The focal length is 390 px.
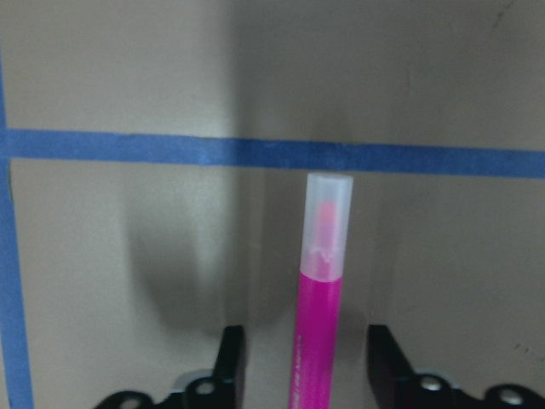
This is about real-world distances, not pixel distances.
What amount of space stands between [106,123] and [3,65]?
0.038 metres

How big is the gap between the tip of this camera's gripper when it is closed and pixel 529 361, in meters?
0.092

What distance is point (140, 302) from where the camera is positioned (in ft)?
0.491

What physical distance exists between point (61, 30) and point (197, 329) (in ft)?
0.378

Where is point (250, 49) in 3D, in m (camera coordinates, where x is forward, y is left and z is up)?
(0.132, 0.008, 0.052)

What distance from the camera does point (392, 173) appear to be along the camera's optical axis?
14.3cm

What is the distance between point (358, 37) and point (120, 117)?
8.5 centimetres

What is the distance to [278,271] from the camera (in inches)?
5.87

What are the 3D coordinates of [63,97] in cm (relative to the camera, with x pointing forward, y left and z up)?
(13.4, 7.2, 3.7)

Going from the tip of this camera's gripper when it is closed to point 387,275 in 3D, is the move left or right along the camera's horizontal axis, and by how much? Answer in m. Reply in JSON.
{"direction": "right", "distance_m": 0.031}

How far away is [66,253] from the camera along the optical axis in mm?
145

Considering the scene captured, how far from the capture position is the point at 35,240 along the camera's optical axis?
0.471 feet

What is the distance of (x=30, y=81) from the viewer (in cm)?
13.2

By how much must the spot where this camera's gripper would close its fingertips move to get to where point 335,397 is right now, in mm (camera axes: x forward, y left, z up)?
(1, -12, -21)

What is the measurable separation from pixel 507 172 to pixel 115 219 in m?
0.144

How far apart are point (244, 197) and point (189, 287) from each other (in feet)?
0.133

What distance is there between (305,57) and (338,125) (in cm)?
2.6

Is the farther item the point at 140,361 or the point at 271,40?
the point at 140,361

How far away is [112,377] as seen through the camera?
0.511 ft

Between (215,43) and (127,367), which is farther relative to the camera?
(127,367)

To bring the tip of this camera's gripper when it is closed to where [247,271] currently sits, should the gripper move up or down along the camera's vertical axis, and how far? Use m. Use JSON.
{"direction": "up", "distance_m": 0.033}

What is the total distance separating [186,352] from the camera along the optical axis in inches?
6.09

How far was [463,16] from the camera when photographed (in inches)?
5.21

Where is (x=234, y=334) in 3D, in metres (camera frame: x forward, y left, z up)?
(0.147, 0.015, -0.048)
